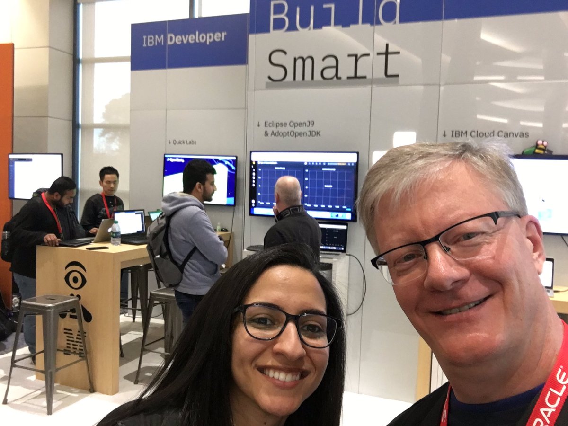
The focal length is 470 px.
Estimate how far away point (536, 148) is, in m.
3.406
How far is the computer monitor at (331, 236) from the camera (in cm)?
403.9
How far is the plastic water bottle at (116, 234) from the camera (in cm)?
420.7
